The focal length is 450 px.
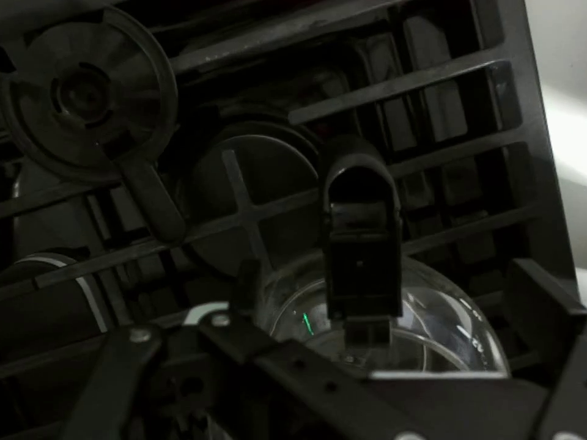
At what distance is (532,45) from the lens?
0.31 metres

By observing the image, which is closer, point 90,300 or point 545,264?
point 545,264

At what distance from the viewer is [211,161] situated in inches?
12.93

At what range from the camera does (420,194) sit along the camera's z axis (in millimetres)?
335

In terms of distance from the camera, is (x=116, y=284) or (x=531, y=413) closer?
(x=531, y=413)

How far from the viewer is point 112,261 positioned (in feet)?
0.97

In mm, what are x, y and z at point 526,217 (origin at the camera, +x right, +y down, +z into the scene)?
(155, -1, 296)

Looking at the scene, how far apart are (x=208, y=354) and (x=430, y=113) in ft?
0.89

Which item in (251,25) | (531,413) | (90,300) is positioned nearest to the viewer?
(531,413)

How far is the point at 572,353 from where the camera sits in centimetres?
9.3

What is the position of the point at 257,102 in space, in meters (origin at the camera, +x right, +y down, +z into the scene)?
(-0.027, -0.088, 0.338)

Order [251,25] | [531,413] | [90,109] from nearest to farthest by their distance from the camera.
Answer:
1. [531,413]
2. [90,109]
3. [251,25]

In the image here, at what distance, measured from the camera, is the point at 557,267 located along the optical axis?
0.30 m

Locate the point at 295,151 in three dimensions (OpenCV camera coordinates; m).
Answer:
(0.001, -0.050, 0.331)

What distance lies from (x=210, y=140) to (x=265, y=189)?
0.05 m

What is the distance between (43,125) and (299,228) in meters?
0.17

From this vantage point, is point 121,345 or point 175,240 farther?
point 175,240

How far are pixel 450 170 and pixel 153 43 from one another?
0.724 ft

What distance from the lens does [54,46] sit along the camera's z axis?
26.0cm

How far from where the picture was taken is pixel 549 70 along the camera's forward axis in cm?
31.5

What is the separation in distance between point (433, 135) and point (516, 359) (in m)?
0.17

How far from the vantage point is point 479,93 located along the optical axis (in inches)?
11.83

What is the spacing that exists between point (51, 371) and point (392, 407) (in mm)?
349
